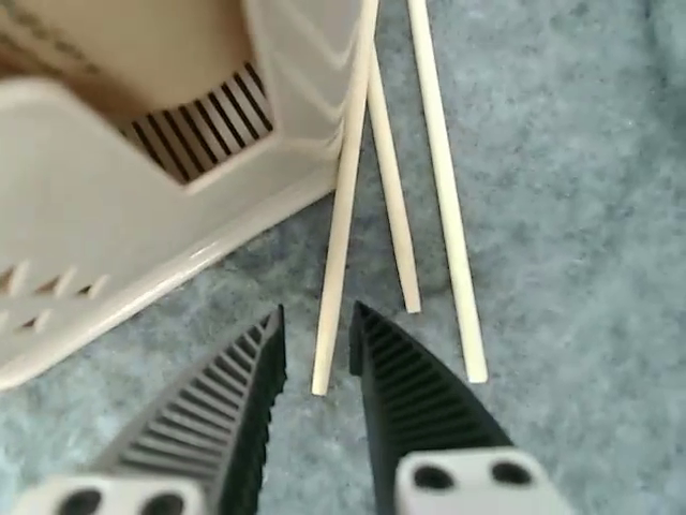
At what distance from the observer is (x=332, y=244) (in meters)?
0.15

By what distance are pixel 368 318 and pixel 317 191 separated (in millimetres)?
52

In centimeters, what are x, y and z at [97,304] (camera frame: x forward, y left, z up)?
(13.6, 6.9, -1.3)

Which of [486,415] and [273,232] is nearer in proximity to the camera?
[486,415]

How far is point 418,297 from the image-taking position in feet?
0.49

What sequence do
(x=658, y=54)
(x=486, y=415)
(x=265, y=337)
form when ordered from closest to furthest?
(x=486, y=415)
(x=265, y=337)
(x=658, y=54)

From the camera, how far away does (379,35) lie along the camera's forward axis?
0.560 ft

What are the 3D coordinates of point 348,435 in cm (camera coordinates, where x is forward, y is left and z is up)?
(14.6, -0.2, -5.3)

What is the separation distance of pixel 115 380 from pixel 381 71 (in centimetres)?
13.4

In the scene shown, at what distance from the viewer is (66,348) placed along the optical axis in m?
0.15

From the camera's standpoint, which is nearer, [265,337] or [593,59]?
[265,337]

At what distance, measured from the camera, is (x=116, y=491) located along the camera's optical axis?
7.2cm

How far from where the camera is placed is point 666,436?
143 millimetres

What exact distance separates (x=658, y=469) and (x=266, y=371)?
0.12 meters

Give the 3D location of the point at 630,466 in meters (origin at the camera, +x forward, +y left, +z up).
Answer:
(0.142, -0.085, -0.061)

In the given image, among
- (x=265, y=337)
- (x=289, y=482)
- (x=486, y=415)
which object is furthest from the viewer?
(x=289, y=482)

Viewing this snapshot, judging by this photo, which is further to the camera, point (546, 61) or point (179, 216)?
point (546, 61)

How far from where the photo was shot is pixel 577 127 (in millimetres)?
162

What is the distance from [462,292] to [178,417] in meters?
0.09

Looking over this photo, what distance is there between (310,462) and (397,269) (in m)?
0.06

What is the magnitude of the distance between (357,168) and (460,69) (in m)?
0.05

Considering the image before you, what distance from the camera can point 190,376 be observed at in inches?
3.95

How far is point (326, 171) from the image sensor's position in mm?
156
